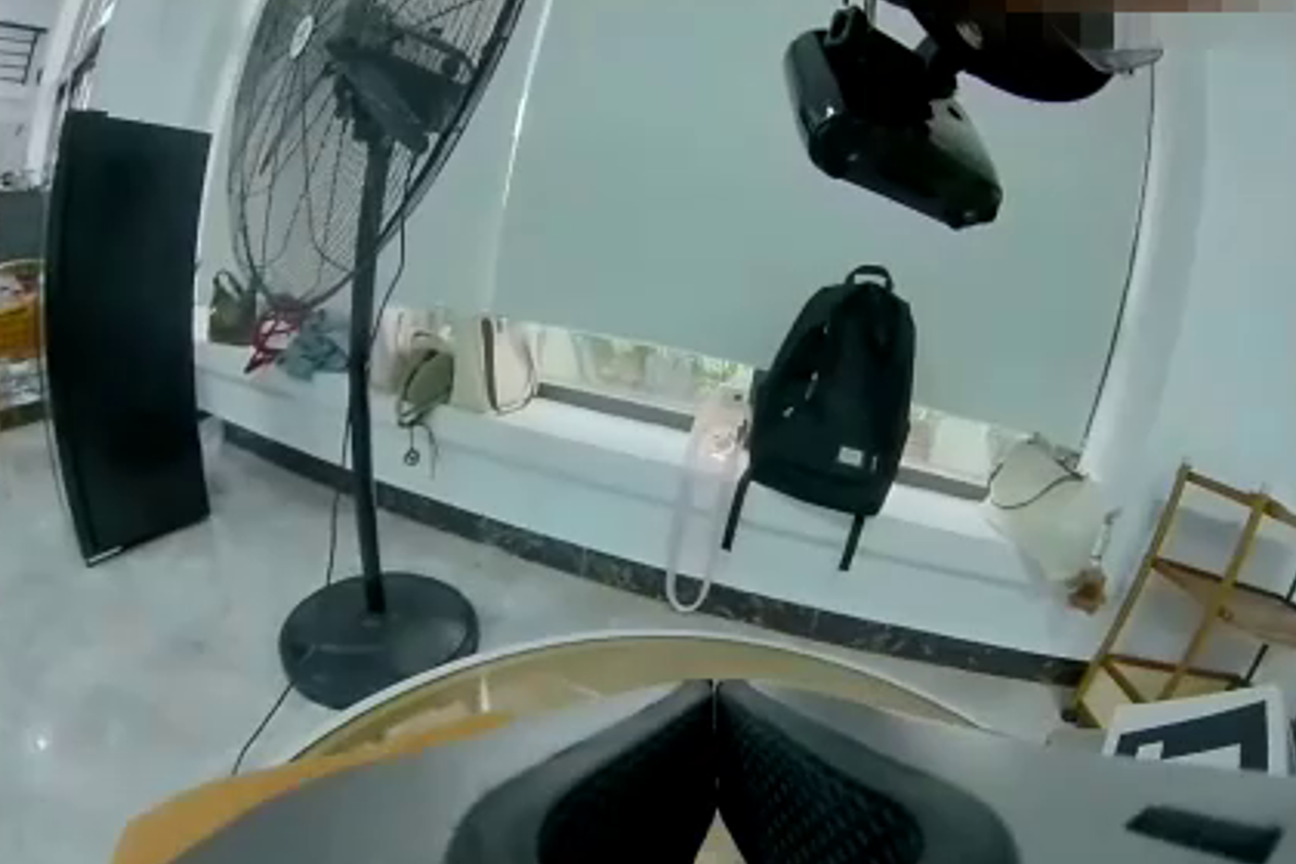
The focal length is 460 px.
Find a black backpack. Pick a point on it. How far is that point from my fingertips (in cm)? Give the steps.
Where the fingertips would meet: pixel (733, 671), depth: about 11.0 cm
Black backpack: pixel (834, 399), depth: about 93.8 cm
Forward = object depth - fingertip depth = 93.8 - 11.0 = 82.8 cm
Right of the fingertips: about 26.7 cm
Down from the fingertips: about -17.4 cm
Straight-line distance = sqrt(forward^2 + right^2 + down^2) = sqrt(82.8^2 + 26.7^2 + (-17.4)^2) = 88.7 cm
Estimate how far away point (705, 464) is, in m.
1.020
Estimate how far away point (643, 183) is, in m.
1.021
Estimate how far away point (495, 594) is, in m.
1.009
